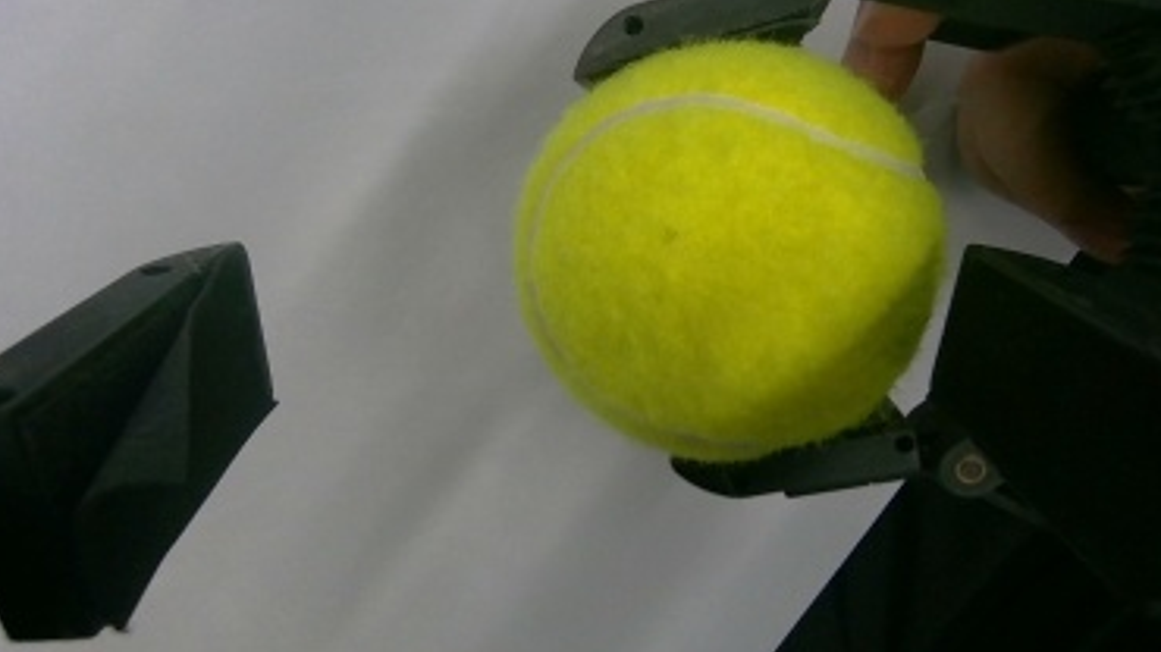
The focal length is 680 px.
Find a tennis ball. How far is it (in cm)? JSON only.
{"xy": [729, 224], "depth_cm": 8.9}
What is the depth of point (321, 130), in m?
0.178
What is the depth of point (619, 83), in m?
0.099
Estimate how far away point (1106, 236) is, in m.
0.147
